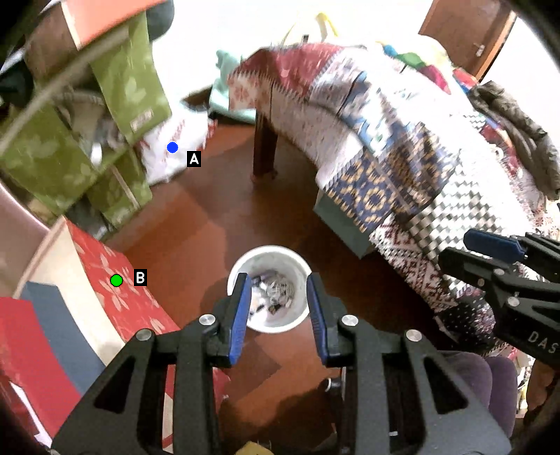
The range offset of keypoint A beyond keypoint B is 11.0 inches.
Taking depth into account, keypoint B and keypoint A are 19.1 inches apart.
